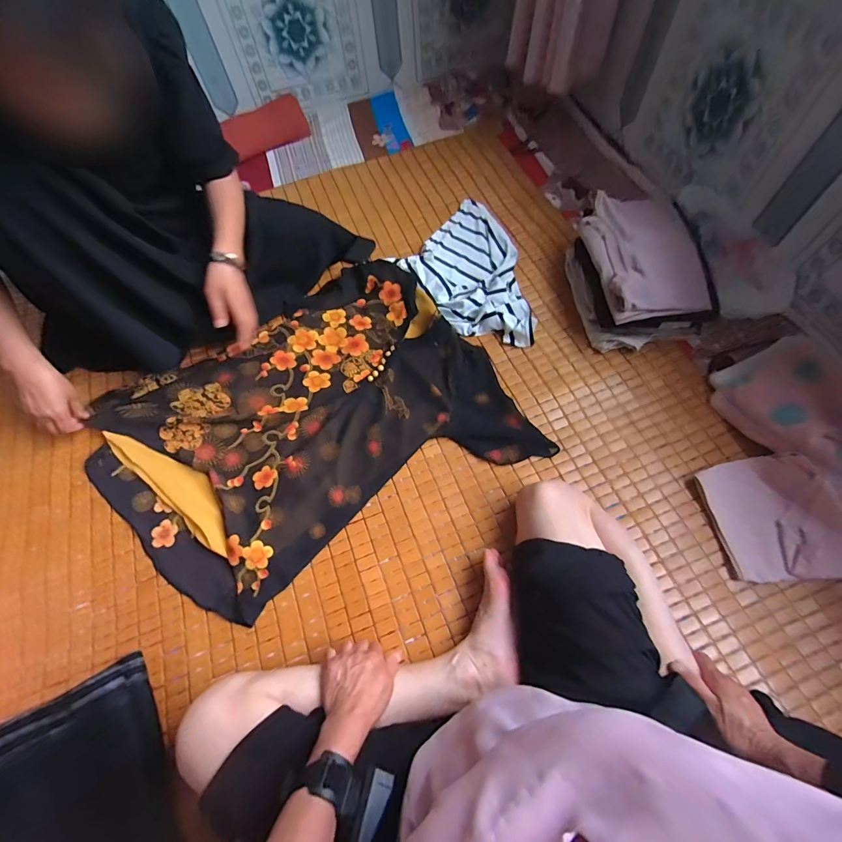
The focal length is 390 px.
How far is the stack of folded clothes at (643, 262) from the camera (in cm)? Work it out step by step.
Edge pixels: (601, 190), (602, 352)
Real size ≈ 33.3 cm
Apparent size = √((602 - 601)² + (352 - 190)²) = 162 px
Depth = focal length × real size / apparent size = 390 × 33.3 / 162 = 80.2 cm
